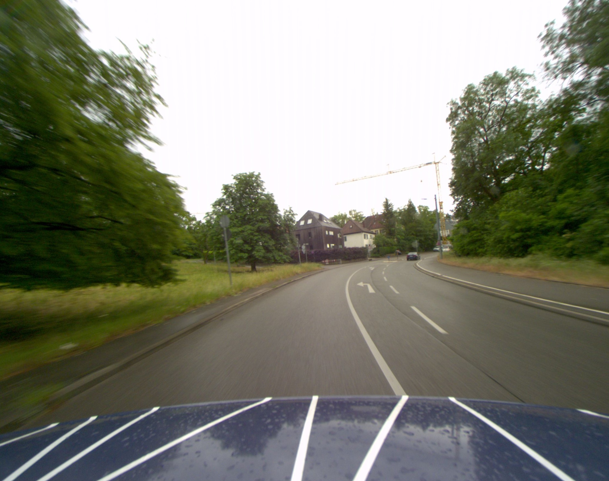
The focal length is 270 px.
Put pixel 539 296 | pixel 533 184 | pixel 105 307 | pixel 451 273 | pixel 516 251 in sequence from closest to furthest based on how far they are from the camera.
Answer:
pixel 539 296 → pixel 105 307 → pixel 451 273 → pixel 516 251 → pixel 533 184

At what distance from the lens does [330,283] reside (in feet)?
53.4

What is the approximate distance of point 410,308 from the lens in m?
8.07

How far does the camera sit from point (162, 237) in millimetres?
7767

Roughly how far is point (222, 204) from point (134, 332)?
32067mm

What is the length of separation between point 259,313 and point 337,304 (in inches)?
109

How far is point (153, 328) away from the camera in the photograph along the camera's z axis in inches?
266

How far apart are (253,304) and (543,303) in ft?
31.0

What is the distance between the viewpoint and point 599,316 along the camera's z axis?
18.7 ft

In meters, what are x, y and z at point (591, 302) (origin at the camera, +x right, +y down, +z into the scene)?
(8.05, 1.74, 6.96)

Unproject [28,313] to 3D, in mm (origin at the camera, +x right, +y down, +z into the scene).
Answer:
(-10757, 2878, 10679)

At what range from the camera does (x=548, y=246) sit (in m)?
17.9

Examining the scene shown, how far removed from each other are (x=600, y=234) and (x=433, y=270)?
11.7 metres

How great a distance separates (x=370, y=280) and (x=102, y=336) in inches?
575

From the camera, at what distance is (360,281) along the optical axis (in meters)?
17.0

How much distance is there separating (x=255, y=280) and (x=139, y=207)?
9.35 meters

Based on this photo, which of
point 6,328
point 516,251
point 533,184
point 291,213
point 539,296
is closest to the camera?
point 539,296

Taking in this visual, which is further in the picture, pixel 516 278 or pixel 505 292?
pixel 516 278

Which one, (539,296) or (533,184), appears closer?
(539,296)

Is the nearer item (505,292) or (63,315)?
(505,292)

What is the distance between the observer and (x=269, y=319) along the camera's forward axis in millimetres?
7566

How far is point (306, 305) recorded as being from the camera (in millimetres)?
9447

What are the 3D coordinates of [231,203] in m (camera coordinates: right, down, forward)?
(-10.04, -5.04, 38.08)
